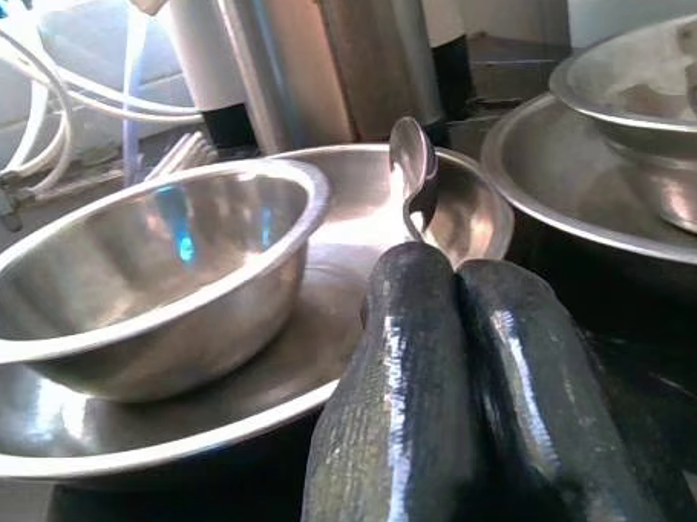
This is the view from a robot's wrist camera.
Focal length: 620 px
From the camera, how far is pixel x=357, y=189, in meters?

I'd estimate 0.264 meters.

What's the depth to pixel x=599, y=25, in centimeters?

Estimated at 50.3 centimeters.

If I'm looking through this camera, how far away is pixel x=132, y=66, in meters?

Maybe 0.508 meters.

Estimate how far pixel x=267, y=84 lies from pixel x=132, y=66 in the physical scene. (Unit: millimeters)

Estimated: 236 millimeters.

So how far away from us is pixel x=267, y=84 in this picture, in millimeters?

The depth is 327 millimeters.

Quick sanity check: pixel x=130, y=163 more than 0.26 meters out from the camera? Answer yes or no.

yes

